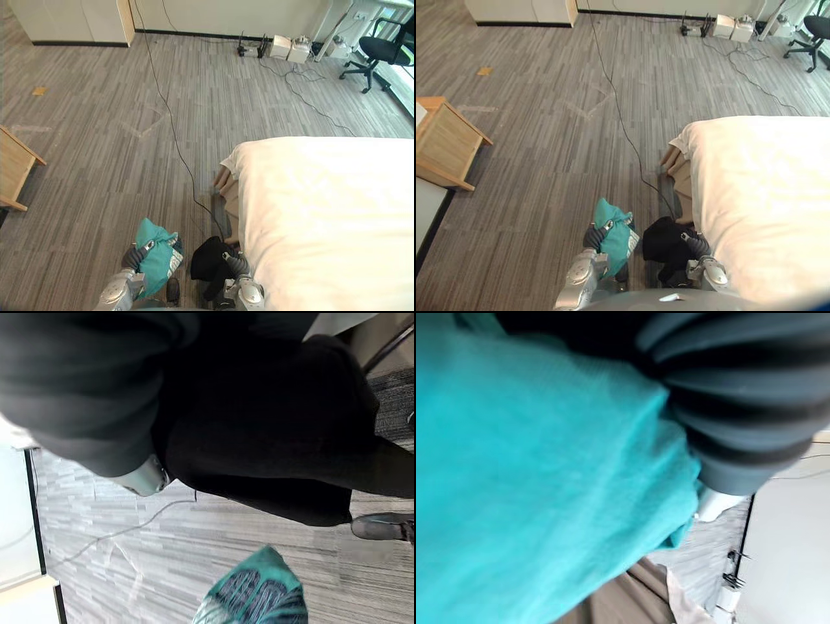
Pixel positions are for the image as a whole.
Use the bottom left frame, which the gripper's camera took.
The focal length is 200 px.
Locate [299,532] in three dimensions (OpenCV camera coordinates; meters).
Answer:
(0.312, 0.179, 0.618)

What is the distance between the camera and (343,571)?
0.562 metres

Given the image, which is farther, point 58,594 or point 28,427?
point 58,594

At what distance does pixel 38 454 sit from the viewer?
1947 mm

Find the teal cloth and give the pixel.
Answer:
[254,598]

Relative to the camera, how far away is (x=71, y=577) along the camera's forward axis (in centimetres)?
160.6

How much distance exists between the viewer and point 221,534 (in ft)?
2.551

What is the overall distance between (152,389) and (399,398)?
0.688 meters

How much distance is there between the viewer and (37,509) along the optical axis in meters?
1.959

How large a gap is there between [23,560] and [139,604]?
4.548 ft

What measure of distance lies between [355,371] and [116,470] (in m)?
0.093

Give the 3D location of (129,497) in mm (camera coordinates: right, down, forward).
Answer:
(-413, 123, 1119)

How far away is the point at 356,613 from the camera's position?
55.0cm

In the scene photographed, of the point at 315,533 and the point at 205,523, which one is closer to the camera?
the point at 315,533

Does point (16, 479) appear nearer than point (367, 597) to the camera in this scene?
No

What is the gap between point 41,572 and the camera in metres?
1.824

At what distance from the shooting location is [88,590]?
1.444m

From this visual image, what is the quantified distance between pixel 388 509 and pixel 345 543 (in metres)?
0.138
